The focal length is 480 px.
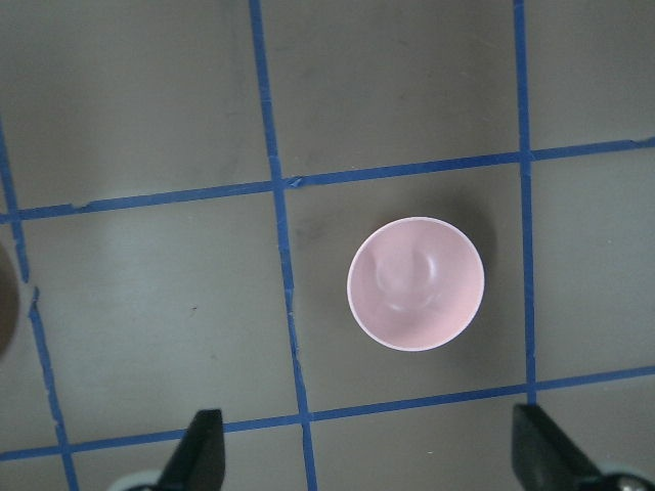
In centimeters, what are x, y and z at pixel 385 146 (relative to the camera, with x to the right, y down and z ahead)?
(5.2, -9.3, 43.7)

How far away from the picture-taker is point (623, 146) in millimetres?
448

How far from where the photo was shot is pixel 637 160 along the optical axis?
451mm

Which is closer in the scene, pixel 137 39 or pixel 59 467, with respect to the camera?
pixel 137 39

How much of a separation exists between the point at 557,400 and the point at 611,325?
0.095m

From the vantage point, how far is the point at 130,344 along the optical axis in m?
0.458

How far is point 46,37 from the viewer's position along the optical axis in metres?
0.406

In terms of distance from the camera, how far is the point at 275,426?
0.482 m

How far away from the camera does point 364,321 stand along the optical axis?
41.9 centimetres

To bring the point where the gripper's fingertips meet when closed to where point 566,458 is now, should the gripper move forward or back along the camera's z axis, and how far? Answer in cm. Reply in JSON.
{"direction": "back", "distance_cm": 4.7}

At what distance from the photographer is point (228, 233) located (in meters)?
0.444

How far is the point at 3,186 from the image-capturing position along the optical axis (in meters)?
0.426

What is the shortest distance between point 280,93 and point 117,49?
145 millimetres

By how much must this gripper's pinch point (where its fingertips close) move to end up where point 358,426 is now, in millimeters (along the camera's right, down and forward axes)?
(18, 126, 327)

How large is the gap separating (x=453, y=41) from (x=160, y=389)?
429 mm

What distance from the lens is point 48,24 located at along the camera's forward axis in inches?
15.92

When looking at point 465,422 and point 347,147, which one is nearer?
point 347,147

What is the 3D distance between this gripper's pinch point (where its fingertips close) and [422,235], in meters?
0.295

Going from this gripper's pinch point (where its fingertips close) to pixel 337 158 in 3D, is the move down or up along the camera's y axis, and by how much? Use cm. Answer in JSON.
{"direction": "up", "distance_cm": 14.0}

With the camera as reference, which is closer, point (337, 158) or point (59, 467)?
point (337, 158)

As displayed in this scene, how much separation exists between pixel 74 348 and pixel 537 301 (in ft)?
1.494

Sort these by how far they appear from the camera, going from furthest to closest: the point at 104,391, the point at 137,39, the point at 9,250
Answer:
1. the point at 104,391
2. the point at 9,250
3. the point at 137,39

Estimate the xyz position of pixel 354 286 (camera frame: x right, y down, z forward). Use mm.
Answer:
(23, 35, 421)

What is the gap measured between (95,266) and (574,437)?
51.6cm

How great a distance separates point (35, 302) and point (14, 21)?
9.77 inches

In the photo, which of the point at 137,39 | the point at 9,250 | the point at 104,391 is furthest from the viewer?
the point at 104,391

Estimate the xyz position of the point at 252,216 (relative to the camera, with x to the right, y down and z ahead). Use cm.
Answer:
(-7.1, -2.9, 44.2)
